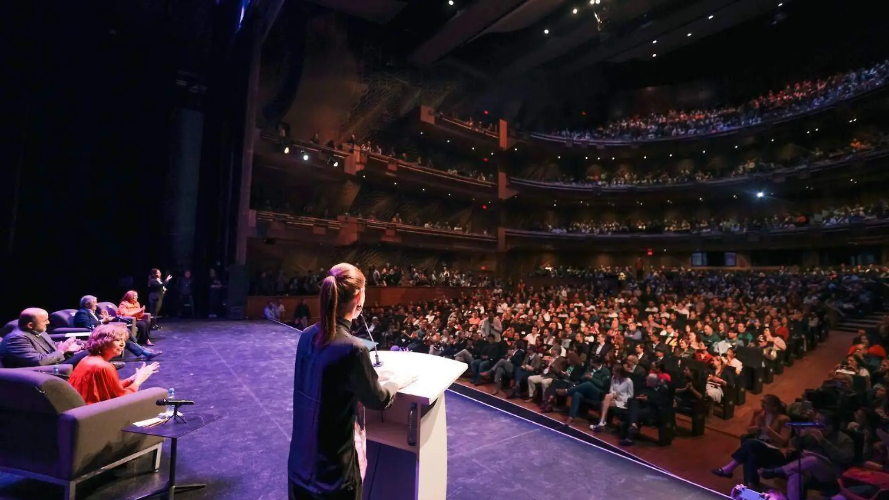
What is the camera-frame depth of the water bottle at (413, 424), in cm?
180.2
